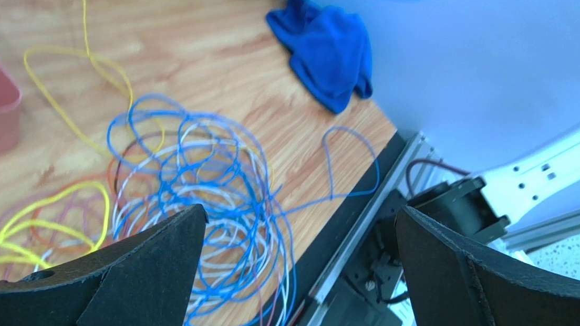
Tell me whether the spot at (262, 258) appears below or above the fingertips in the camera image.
Below.
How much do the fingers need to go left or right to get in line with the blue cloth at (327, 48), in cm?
Right: 3.8 cm.
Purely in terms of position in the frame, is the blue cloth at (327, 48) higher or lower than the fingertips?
Higher.
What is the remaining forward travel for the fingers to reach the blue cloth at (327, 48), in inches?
16.4 in.
